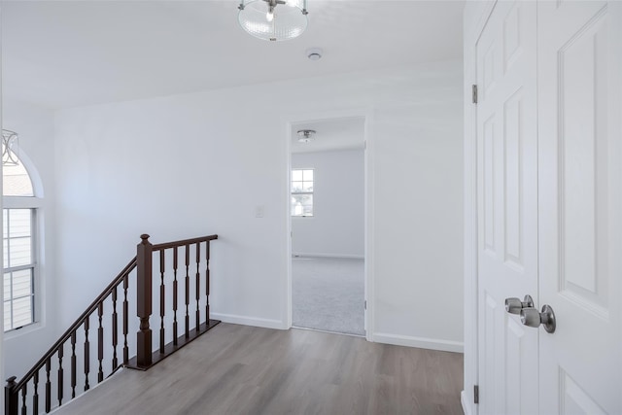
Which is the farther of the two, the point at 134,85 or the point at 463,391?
the point at 134,85

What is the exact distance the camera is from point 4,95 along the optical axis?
11.6 ft

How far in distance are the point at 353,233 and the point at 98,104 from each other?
5.14 m

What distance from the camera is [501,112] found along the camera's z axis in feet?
4.10

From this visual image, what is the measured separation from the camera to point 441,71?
8.94 feet

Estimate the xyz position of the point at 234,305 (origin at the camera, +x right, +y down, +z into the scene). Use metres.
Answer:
(-0.79, 1.02, 3.32)

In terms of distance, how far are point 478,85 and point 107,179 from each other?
4093mm

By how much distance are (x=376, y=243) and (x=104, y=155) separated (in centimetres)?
346

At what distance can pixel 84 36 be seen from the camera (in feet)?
7.73

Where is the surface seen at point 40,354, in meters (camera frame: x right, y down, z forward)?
(-3.41, 1.85, 4.02)

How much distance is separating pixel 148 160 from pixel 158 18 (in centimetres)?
194

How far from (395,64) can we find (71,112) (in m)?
4.01

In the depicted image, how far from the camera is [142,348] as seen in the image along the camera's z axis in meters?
2.44

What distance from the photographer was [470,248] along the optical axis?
172 cm

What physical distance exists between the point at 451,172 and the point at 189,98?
2819 mm

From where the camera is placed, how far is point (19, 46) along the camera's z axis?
2494 millimetres

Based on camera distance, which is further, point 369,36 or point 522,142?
point 369,36

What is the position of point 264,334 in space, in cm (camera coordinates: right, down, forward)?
(-44, 120, 302)

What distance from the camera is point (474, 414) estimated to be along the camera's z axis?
1.68 metres

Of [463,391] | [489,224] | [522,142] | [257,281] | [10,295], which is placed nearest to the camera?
[522,142]

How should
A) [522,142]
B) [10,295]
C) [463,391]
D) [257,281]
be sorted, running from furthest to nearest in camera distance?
[10,295], [257,281], [463,391], [522,142]

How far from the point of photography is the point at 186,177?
3.56m

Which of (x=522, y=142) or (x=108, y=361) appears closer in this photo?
(x=522, y=142)
